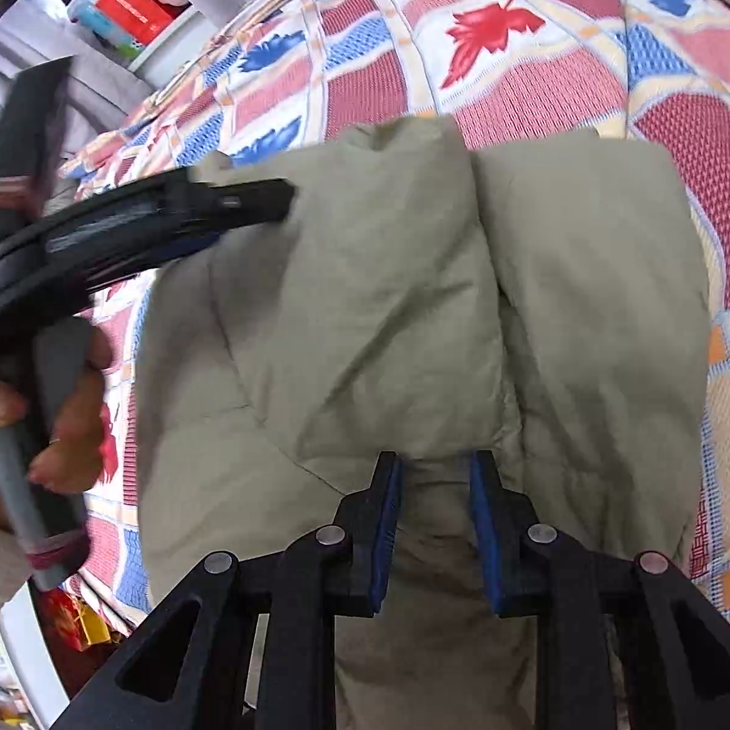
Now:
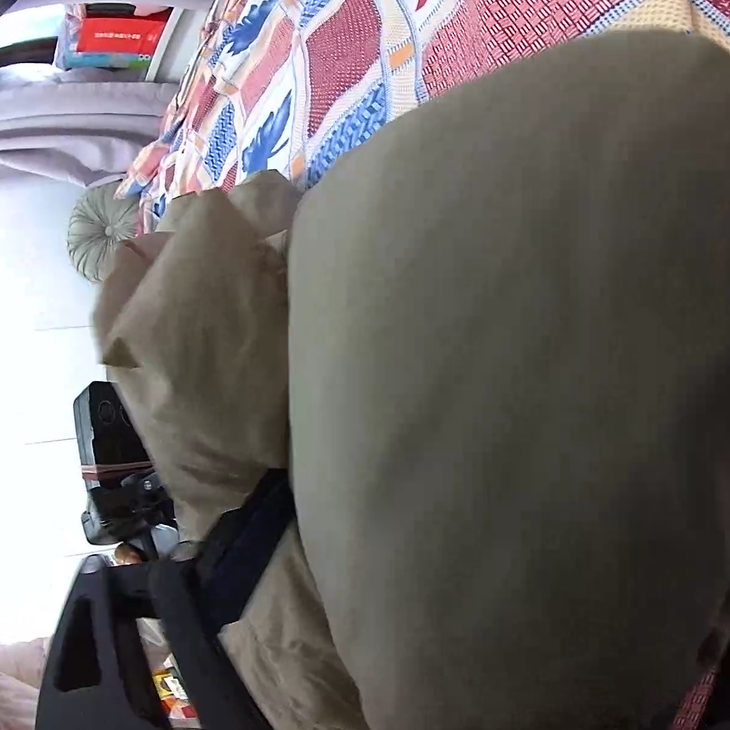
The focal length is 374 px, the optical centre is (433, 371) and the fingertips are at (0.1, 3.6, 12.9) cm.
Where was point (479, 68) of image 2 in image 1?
[495, 138]
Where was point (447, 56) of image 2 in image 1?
[467, 125]
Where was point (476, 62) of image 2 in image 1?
[493, 134]
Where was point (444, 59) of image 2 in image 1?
[465, 127]
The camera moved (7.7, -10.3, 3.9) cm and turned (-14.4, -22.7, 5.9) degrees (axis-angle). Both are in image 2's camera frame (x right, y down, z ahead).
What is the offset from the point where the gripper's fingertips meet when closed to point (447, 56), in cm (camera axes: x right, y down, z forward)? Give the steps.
In image 1: (467, 125)
Lens distortion: large, but it mostly cancels out here
Corrected for the turn = (467, 125) rotated by (14.4, 22.7, -5.9) degrees = (620, -103)
Disparity in x = 620 − 447 = 173 px
Pixels from centre = 620 − 433 = 187 px
Depth = (focal length × move right − pixels from centre × move ahead) ÷ disparity = (374 × 7.7 − 187 × 3.9) ÷ 173 = (2879.8 − 729.3) ÷ 173 = 2150.5 ÷ 173 = 12.4 cm
Right of the camera ≈ 0.6 cm
Down from the camera ≈ -14.3 cm
From the fingertips = (right, down, depth) − fingertips = (0.6, -14.3, 12.4) − (0.1, 3.6, 12.9) = (0.5, -17.9, -0.5) cm
Between the fingers? no
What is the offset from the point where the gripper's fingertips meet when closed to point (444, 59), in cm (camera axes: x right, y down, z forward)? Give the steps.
In image 1: (465, 127)
Lens distortion: large, but it mostly cancels out here
Corrected for the turn = (465, 127) rotated by (14.4, 22.7, -5.9) degrees = (617, -98)
Disparity in x = 617 − 444 = 173 px
Pixels from centre = 617 − 433 = 184 px
Depth = (focal length × move right − pixels from centre × move ahead) ÷ disparity = (374 × 7.7 − 184 × 3.9) ÷ 173 = (2879.8 − 717.6) ÷ 173 = 2162.2 ÷ 173 = 12.5 cm
Right of the camera ≈ 0.5 cm
Down from the camera ≈ -14.1 cm
From the fingertips = (right, down, depth) − fingertips = (0.5, -14.1, 12.5) − (0.1, 3.6, 12.9) = (0.4, -17.7, -0.4) cm
Between the fingers? no
